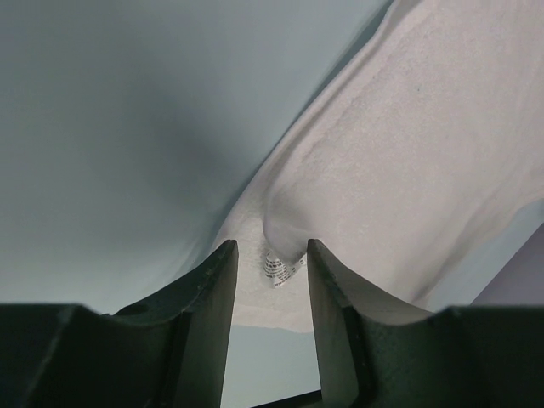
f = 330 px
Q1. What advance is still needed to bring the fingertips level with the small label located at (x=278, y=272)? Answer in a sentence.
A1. In the pointing direction, the distance still to close between the jaws and the small label located at (x=278, y=272) is 0.5 in.

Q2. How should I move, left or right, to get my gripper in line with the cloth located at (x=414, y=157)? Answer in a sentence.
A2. Relative to the gripper, the cloth located at (x=414, y=157) is on the right.

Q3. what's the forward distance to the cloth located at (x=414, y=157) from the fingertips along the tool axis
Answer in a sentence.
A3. Along where the gripper points, the separation between its tips and the cloth located at (x=414, y=157) is 3.0 in.

